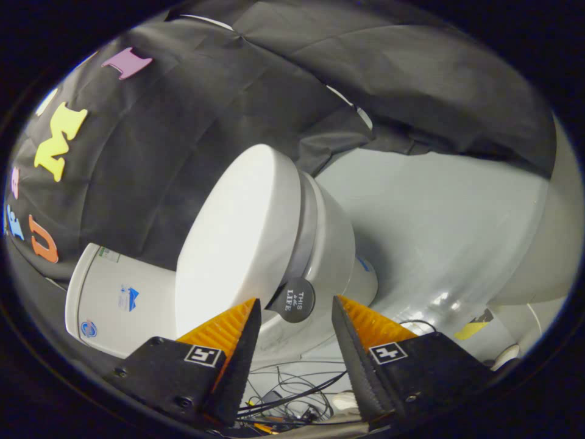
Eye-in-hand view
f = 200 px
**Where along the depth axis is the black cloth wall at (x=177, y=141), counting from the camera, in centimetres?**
The depth is 61.8cm.

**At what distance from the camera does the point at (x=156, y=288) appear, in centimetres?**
It's roughly 41.7cm from the lens.

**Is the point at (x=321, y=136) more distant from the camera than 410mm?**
Yes

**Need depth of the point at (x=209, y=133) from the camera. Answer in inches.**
I'd estimate 25.9in.

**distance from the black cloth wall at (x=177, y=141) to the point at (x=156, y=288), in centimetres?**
Just about 61.5cm.

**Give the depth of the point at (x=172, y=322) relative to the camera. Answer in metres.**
It's roughly 0.357m from the lens.

